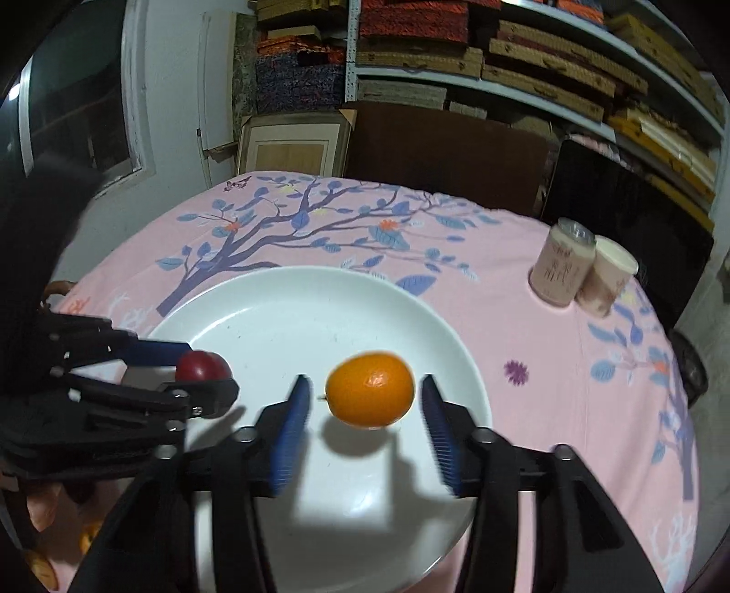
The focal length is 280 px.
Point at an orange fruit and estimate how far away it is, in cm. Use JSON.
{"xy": [371, 389], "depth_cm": 11.2}
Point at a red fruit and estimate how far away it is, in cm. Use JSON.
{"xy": [201, 366], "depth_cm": 12.8}
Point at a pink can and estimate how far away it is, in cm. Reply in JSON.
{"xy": [562, 267], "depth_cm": 25.2}
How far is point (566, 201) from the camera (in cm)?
81.6
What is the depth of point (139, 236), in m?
0.335
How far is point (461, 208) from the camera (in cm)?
43.1
